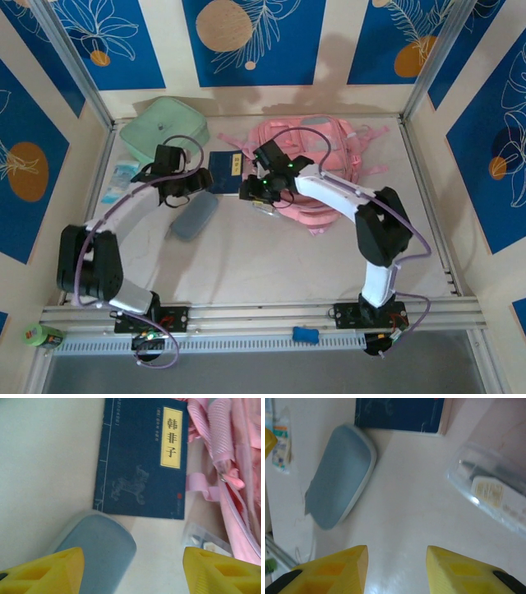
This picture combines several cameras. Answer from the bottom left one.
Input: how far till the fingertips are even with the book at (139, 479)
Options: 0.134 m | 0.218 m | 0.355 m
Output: 0.134 m
